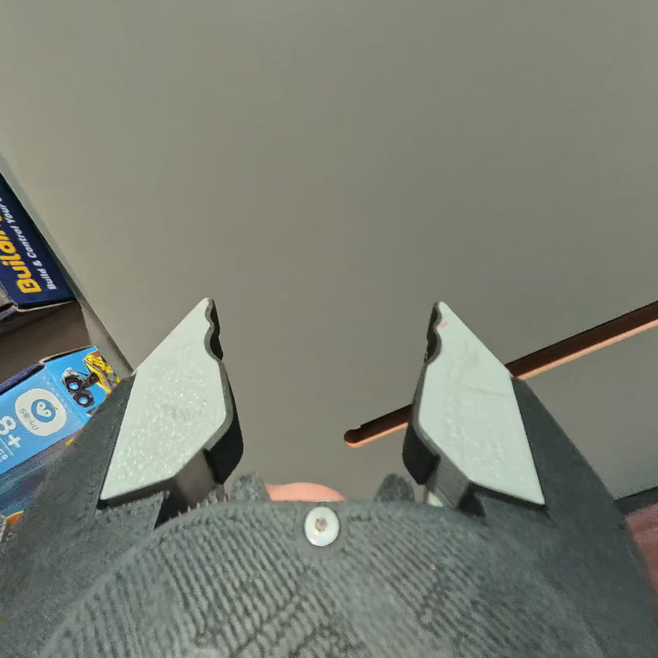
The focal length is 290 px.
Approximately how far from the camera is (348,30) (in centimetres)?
20.9

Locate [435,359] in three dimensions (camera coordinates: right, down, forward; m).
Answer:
(0.035, 0.010, 0.095)

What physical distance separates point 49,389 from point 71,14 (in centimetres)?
29.9

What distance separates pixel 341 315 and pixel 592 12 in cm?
27.6

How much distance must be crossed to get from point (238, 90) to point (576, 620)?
0.308m

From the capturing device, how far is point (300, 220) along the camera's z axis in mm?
242

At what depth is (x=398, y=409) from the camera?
0.279 meters

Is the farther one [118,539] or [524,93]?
[524,93]

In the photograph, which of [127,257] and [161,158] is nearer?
[161,158]

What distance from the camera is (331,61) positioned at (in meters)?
0.214

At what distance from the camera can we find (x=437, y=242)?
0.242m

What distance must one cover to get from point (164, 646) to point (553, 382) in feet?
1.052

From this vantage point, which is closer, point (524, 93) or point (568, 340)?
point (524, 93)

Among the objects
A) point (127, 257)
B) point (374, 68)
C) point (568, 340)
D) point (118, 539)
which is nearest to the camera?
point (118, 539)

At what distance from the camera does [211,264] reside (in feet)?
0.833

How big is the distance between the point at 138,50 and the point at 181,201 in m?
0.111

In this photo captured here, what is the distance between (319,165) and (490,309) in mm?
190

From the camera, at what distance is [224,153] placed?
232mm

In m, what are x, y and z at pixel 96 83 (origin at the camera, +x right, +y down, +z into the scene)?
(-0.184, -0.195, 0.223)

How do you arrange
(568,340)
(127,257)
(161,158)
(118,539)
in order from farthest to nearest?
(568,340), (127,257), (161,158), (118,539)

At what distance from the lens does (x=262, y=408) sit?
28.6 cm

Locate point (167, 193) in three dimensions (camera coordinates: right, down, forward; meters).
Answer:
(-0.138, -0.116, 0.241)

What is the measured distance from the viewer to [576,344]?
0.269 metres
